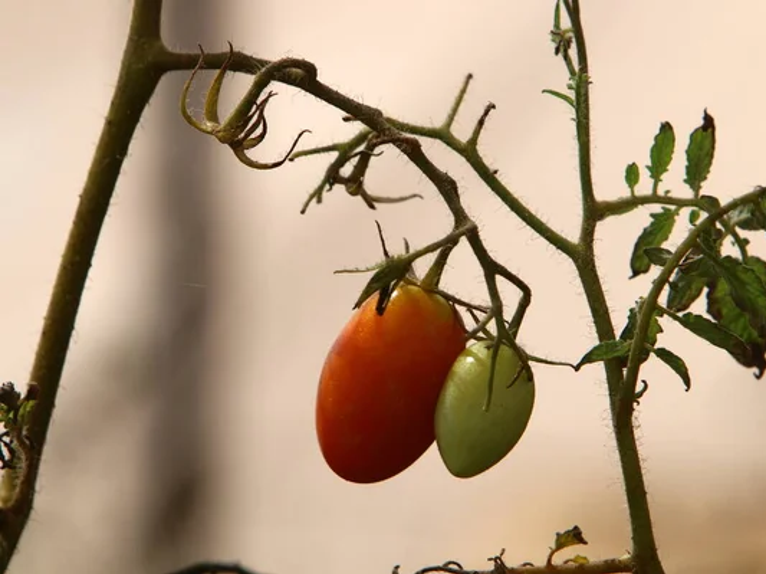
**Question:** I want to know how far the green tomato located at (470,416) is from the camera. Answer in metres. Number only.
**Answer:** 0.466

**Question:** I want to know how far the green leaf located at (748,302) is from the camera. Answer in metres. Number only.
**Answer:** 0.462

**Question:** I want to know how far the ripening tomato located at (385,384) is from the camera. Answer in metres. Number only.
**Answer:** 0.485

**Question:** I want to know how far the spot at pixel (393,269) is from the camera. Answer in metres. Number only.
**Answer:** 0.470

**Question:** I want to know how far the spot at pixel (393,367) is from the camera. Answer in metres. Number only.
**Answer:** 0.485

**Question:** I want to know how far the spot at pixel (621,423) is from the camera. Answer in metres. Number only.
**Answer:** 0.468

